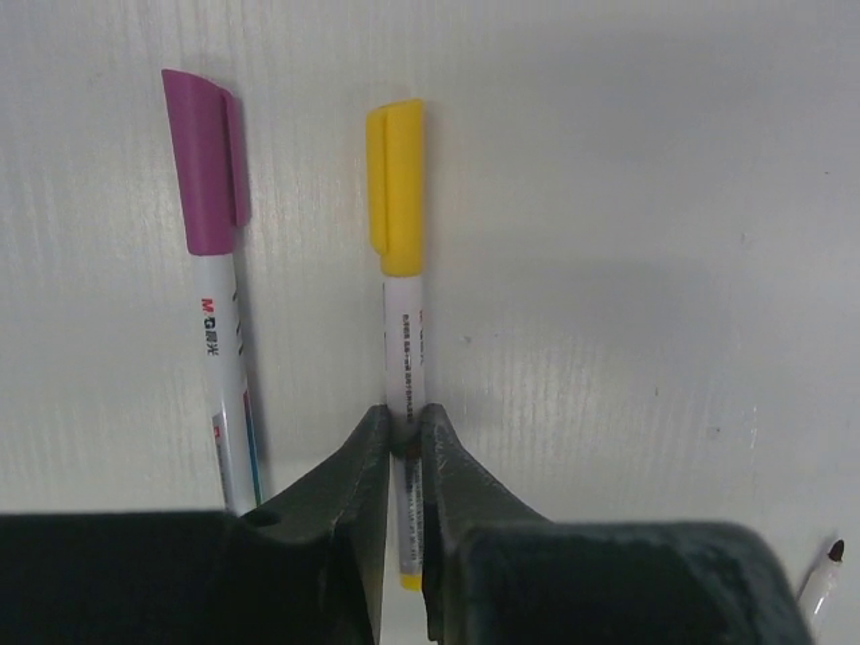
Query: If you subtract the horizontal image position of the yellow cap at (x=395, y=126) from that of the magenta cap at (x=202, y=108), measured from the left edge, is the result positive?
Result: No
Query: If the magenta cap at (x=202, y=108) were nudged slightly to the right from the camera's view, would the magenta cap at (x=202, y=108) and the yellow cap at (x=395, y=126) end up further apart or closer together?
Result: Closer together
